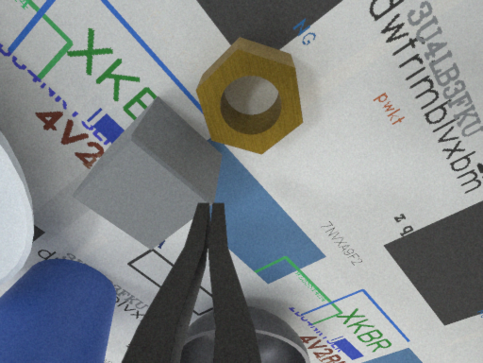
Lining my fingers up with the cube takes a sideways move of 2 centimeters to the left.
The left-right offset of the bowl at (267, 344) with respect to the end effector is 3 centimeters to the right.
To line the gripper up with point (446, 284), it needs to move 14 centimeters to the right.
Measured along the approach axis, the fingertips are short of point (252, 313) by 3 centimeters.
